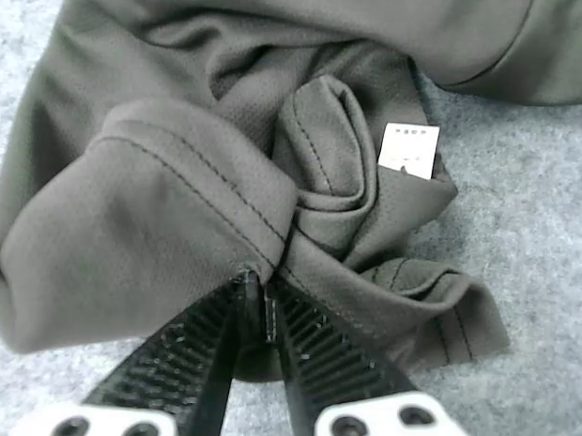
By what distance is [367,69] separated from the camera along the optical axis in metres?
0.143

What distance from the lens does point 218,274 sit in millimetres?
128

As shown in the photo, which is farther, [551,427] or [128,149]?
[551,427]

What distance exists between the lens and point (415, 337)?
0.422ft

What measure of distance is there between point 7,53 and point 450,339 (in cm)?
18.7

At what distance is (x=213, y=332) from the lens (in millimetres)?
101

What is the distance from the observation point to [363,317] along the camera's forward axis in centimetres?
12.5

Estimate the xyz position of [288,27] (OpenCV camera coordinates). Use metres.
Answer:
(-0.001, -0.060, 0.135)

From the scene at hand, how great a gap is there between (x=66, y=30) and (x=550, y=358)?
0.629 ft

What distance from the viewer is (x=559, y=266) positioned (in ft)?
0.486

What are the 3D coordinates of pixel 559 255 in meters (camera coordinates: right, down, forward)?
(0.091, 0.013, 0.149)

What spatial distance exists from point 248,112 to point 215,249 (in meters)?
0.046

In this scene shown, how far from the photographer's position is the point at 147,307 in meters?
0.125

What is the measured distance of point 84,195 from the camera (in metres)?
0.112

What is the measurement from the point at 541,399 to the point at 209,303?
114 mm

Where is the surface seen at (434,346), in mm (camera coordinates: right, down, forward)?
(44, 39, 133)

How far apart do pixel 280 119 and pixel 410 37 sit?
0.045 metres

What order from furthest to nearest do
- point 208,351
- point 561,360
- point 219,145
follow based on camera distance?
1. point 561,360
2. point 219,145
3. point 208,351

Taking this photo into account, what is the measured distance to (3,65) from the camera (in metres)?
0.159

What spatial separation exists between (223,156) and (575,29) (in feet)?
0.385

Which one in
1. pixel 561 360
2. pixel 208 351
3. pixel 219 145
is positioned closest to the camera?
pixel 208 351

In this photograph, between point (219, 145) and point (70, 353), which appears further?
point (70, 353)
